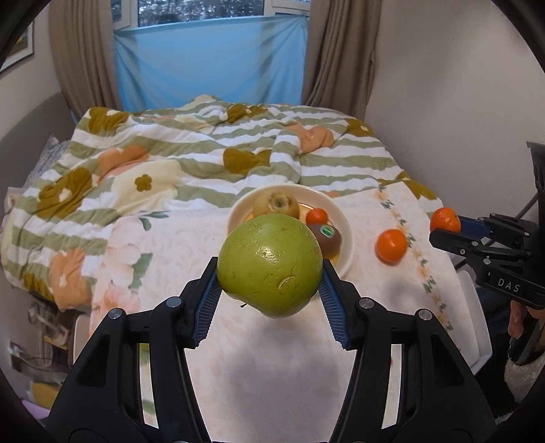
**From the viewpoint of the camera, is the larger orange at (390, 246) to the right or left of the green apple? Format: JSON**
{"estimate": "right"}

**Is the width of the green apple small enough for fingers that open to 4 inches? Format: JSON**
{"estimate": true}

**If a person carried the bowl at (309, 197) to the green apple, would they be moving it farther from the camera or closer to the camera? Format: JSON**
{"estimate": "closer"}

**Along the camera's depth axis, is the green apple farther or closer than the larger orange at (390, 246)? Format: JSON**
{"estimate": "closer"}

